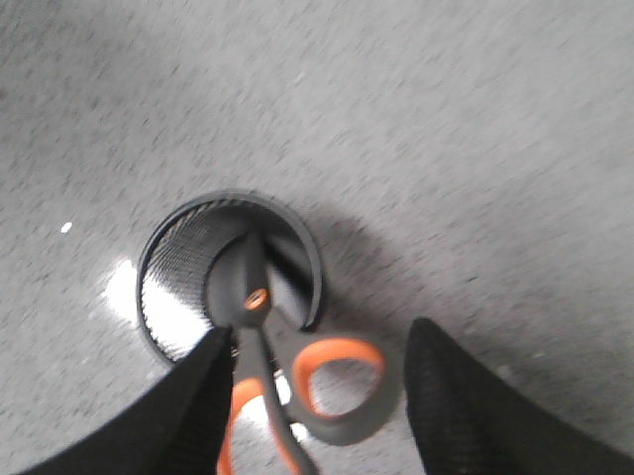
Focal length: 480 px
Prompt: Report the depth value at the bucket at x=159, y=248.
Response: approx. 23.8 cm

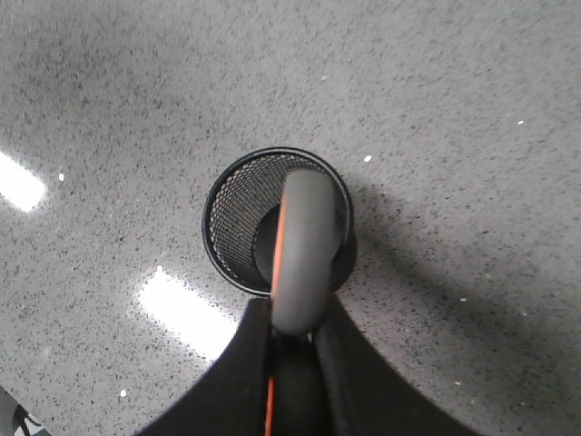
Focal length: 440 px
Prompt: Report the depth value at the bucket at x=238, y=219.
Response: approx. 30.4 cm

